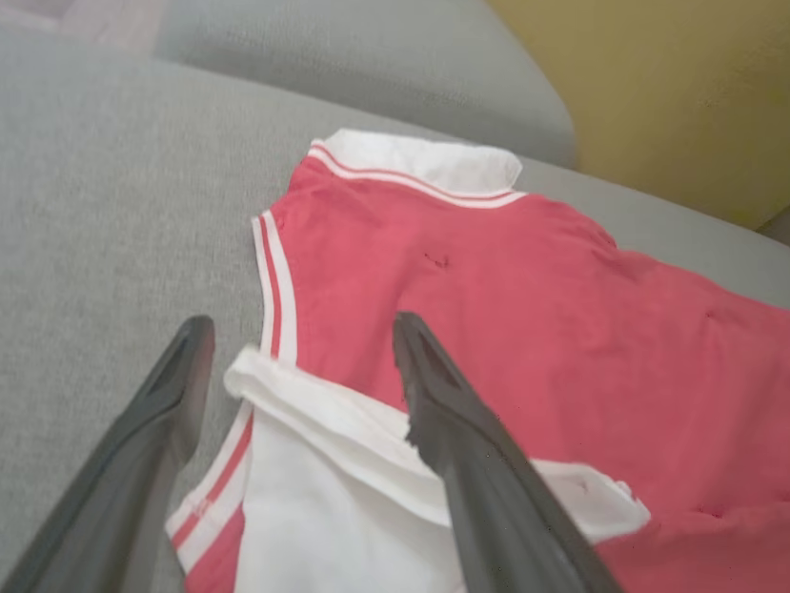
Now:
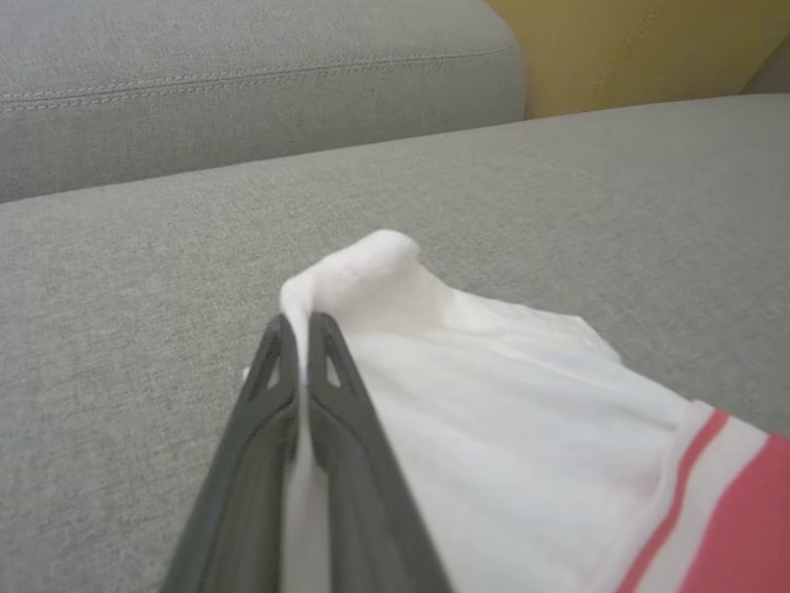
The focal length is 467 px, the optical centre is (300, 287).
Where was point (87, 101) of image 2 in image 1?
[290, 57]
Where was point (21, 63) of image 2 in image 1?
[262, 22]
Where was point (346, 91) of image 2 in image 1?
[442, 113]
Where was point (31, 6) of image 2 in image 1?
out of view
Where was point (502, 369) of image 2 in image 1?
[463, 197]
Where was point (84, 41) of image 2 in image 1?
[300, 24]
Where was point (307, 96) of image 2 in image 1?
[416, 106]
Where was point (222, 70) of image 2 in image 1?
[372, 70]
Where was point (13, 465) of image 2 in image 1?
[265, 144]
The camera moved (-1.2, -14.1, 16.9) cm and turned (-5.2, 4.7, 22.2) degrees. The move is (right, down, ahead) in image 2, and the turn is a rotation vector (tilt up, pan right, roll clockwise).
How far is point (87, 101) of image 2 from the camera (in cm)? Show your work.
Same point in image 1: (290, 57)
Lens distortion: small
Corrected for the turn = (290, 57) rotated by (5.2, -4.7, -22.2) degrees = (151, 29)
Disparity in y = 29 - 101 = -72 px
Pixels from centre = 29 - 287 = -258 px
Depth = (focal length · move down - pixels from centre · move ahead) / disparity = (467 · (-14.1) - (-258) · 16.9) / (-72) = (-6584.7 - (-4360.2)) / (-72) = -2224.5 / (-72) = 30.9 cm
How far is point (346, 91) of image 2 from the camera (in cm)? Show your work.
Same point in image 1: (442, 113)
Lens distortion: small
Corrected for the turn = (442, 113) rotated by (5.2, -4.7, -22.2) degrees = (321, 32)
Disparity in y = 32 - 91 = -59 px
Pixels from centre = 32 - 287 = -255 px
Depth = (focal length · move down - pixels from centre · move ahead) / disparity = (467 · (-14.1) - (-255) · 16.9) / (-59) = (-6584.7 - (-4309.5)) / (-59) = -2275.2 / (-59) = 38.6 cm
